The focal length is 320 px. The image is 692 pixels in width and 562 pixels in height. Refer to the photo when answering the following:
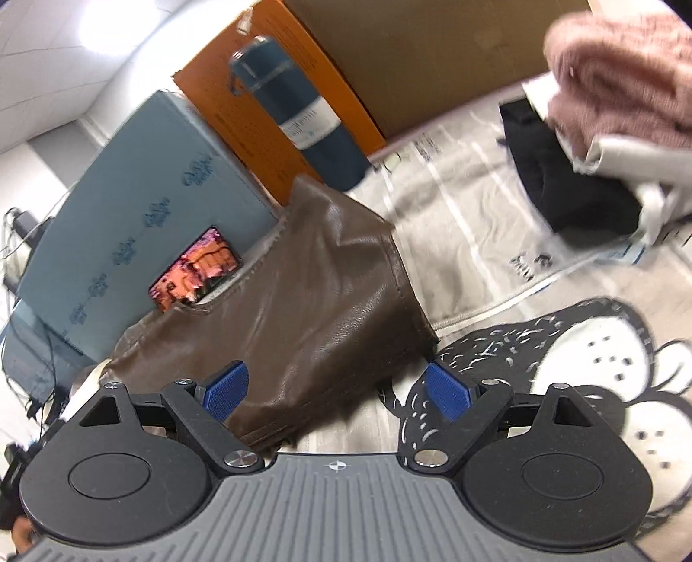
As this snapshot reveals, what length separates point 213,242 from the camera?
0.428m

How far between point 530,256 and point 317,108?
28.1 cm

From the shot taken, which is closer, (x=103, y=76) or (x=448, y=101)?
(x=448, y=101)

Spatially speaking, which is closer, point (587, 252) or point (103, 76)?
point (587, 252)

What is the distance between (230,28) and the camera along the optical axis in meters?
0.296

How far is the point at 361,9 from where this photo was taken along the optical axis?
292 millimetres

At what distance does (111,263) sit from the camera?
40.9 cm

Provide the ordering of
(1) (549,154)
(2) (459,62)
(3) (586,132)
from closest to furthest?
1. (3) (586,132)
2. (1) (549,154)
3. (2) (459,62)

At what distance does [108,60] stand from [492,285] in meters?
4.037

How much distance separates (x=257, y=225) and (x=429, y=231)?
0.953 feet

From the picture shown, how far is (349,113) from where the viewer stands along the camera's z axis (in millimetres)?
385

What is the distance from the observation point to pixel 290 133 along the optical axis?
347mm

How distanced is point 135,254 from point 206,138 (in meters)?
0.202

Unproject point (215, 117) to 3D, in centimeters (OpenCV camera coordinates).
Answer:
(-17.1, -23.8, 38.9)

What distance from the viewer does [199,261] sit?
0.431 meters

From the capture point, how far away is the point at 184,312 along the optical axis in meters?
0.336

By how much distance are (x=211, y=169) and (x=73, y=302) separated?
0.339 m

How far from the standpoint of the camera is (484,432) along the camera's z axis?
0.205 feet

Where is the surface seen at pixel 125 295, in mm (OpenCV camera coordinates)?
(-339, 17, 440)

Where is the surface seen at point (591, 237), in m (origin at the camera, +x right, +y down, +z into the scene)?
(0.148, -0.028, 0.141)

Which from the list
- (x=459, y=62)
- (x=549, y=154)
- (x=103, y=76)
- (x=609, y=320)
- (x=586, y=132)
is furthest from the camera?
(x=103, y=76)

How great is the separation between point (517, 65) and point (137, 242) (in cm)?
60.6

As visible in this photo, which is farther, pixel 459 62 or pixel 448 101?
pixel 448 101
